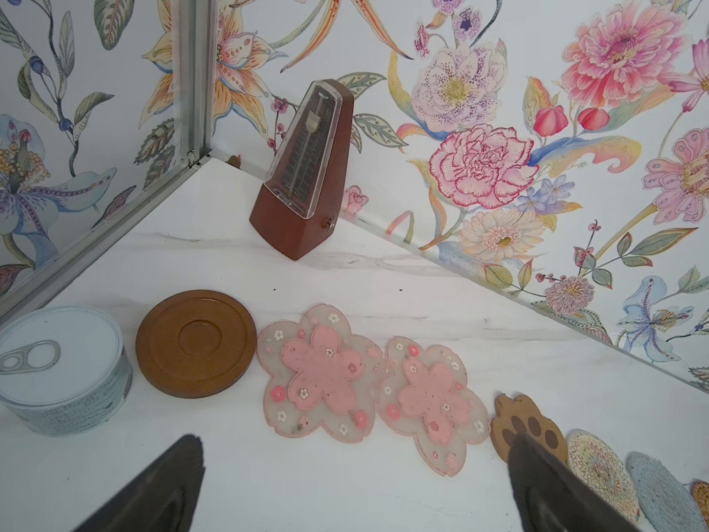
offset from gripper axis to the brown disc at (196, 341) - Left by 0.158 m, down by 0.113 m.
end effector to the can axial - 0.113 m.
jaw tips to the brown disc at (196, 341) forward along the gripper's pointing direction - 0.198 m.
